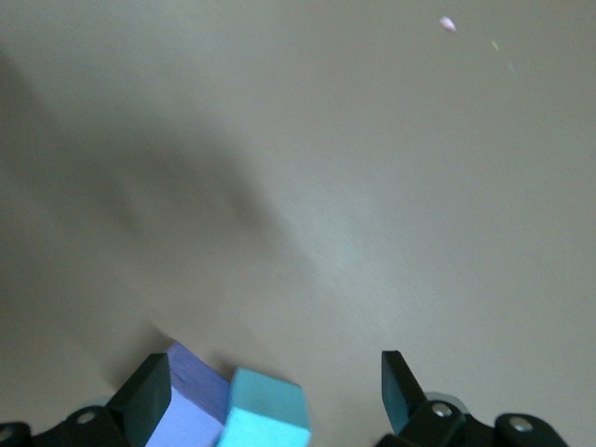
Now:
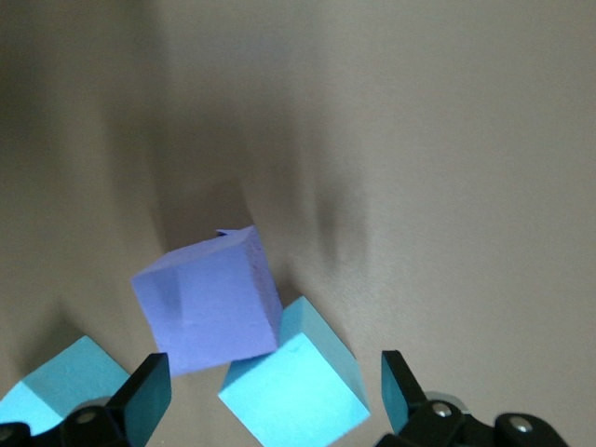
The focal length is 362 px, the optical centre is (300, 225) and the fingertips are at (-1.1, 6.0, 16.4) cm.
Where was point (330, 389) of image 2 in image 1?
[274, 434]
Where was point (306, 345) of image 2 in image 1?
[242, 414]
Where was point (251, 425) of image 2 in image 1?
out of view
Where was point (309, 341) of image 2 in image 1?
[242, 409]
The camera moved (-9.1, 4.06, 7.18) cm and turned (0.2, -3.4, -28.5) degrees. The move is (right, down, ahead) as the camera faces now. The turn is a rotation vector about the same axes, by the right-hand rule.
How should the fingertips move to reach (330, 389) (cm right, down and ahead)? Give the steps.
Same point in image 1: (274, 434)
Lens distortion: small
With the camera's turn undone = (274, 434) rotated by (-0.2, 3.4, 28.5) degrees = (199, 401)
Shift in x = 199 - 330 = -131 px
Pixels from centre = 199 - 300 = -101 px
Depth = (focal length * move right - pixels from centre * move ahead) / shift = (362 * (-9.1) - (-101) * 7.18) / (-131) = (-3294.2 - (-725.18)) / (-131) = -2569.02 / (-131) = 19.6 cm
Right of the camera ~ 1.6 cm
Down from the camera ~ 9.0 cm
From the fingertips = (right, down, depth) - fingertips = (1.6, 9.0, 19.6) - (-1.1, 6.0, 16.4) = (2.7, 3.0, 3.2) cm
Would the fingertips close on that exact spot? no
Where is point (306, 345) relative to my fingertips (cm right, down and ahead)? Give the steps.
Same point in image 1: (242, 414)
Lens distortion: small
With the camera's turn undone = (242, 414) rotated by (-0.2, 3.4, 28.5) degrees = (181, 368)
Shift in x = 181 - 306 = -125 px
Pixels from centre = 181 - 300 = -119 px
Depth = (focal length * move right - pixels from centre * move ahead) / shift = (362 * (-9.1) - (-119) * 7.18) / (-125) = (-3294.2 - (-854.42)) / (-125) = -2439.78 / (-125) = 19.5 cm
Right of the camera ~ 0.4 cm
Down from the camera ~ 6.6 cm
From the fingertips = (right, down, depth) - fingertips = (0.4, 6.6, 19.5) - (-1.1, 6.0, 16.4) = (1.5, 0.6, 3.1) cm
Would the fingertips close on that exact spot? no
